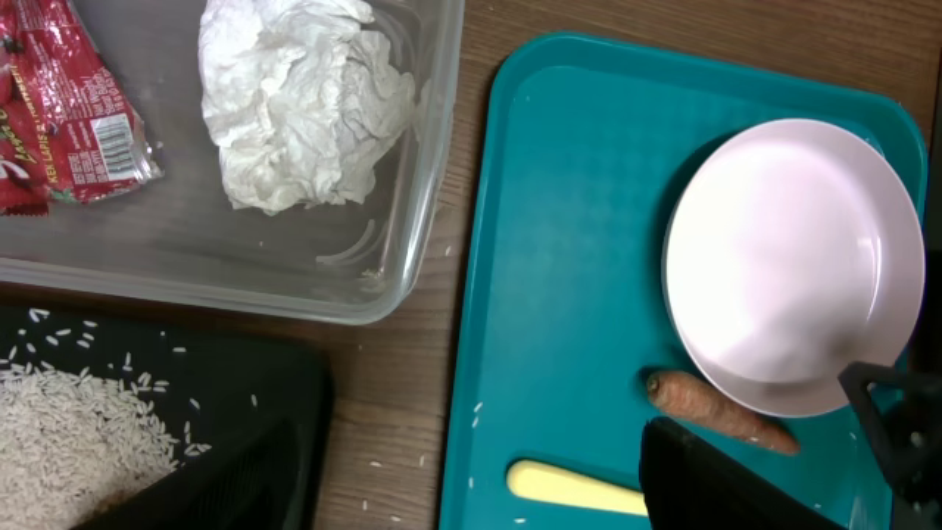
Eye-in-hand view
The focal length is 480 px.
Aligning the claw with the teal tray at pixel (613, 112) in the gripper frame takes 8.8 centimetres right and 2.7 centimetres up.
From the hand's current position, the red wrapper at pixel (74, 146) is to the left.
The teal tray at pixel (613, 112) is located 25.6 centimetres from the end effector's fingertips.
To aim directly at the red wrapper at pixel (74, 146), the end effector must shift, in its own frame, up.
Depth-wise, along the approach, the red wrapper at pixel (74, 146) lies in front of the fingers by 17.1 centimetres.
